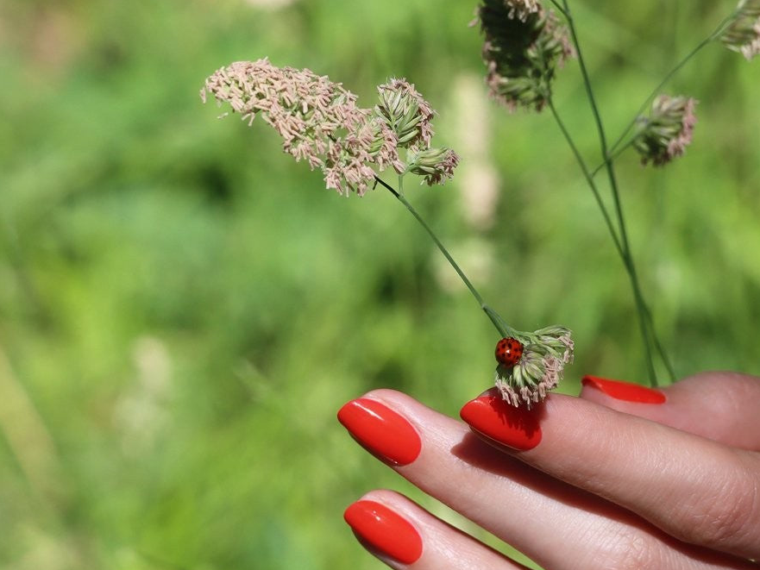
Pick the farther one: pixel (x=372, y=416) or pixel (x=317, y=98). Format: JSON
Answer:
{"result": "pixel (x=372, y=416)"}
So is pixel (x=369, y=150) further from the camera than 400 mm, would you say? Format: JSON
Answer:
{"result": false}
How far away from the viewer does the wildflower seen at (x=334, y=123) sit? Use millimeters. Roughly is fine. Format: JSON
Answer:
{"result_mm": 291}
